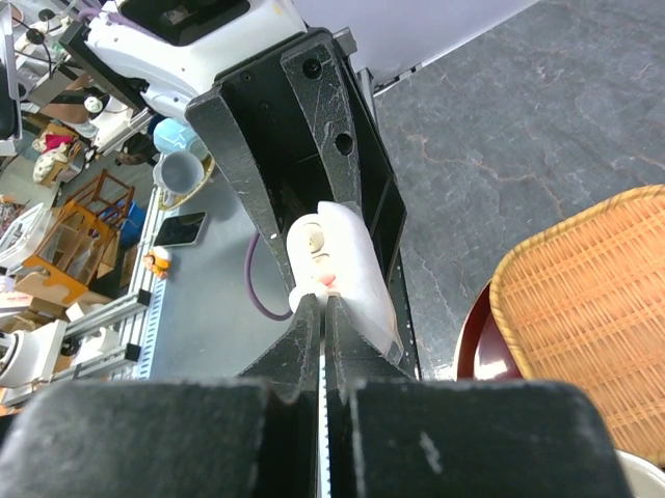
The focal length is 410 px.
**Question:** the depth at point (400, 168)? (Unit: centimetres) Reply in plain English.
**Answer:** It's about 57 cm away.

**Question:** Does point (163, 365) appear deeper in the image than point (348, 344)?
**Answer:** yep

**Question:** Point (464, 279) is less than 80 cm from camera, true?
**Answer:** yep

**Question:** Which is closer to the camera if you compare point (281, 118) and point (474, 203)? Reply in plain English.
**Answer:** That's point (281, 118).

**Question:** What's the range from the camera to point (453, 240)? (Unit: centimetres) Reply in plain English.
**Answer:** About 47 cm.

